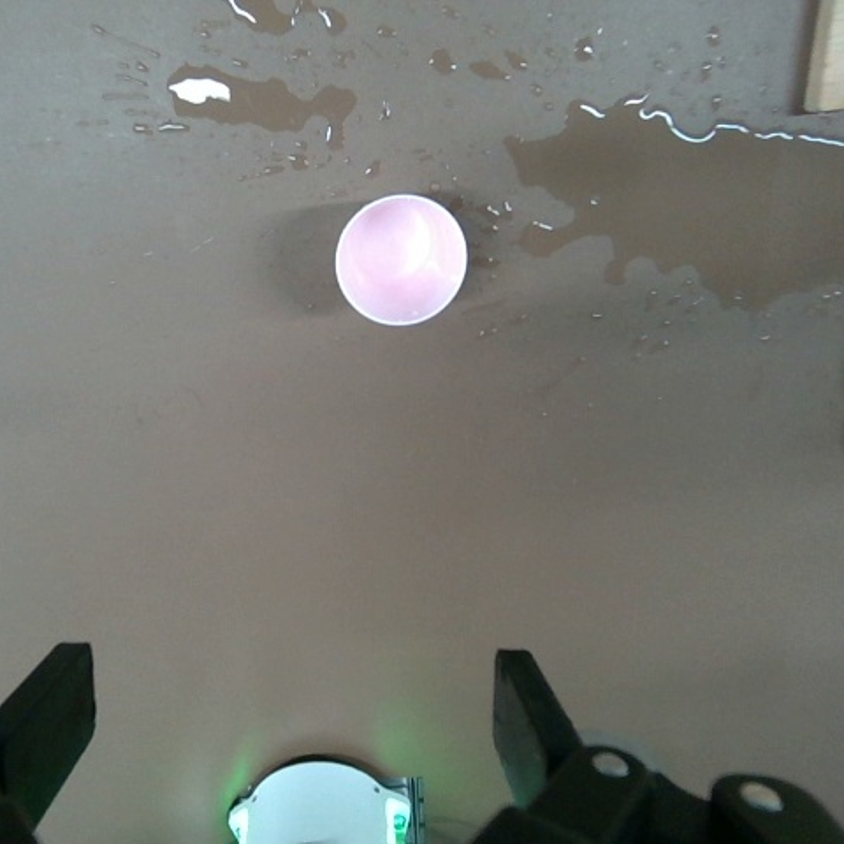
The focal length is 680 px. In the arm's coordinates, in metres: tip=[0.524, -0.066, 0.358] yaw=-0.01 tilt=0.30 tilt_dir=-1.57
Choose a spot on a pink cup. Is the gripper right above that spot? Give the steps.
Pink cup: pixel (400, 250)
Going straight down, the gripper lands at: (320, 327)
Offset right in the image ≈ 0.057 m
Offset up in the image ≈ 0.056 m
Image right, in the arm's axes = (cos(yaw), sin(yaw)) = (cos(-0.01), sin(-0.01)) = (1.000, -0.010)
Image up, in the arm's axes = (-sin(yaw), cos(yaw)) = (0.010, 1.000)
Move = offset right · image right + offset up · image up = 0.057 · (1.000, -0.010) + 0.056 · (0.010, 1.000) = (0.058, 0.055) m
New position = tip + move = (0.524, -0.066) + (0.058, 0.055) = (0.582, -0.011) m
Length of the move = √(0.058² + 0.055²) = 0.080 m
Lined up (within 0.02 m)? 0.080 ≥ 0.02, so no
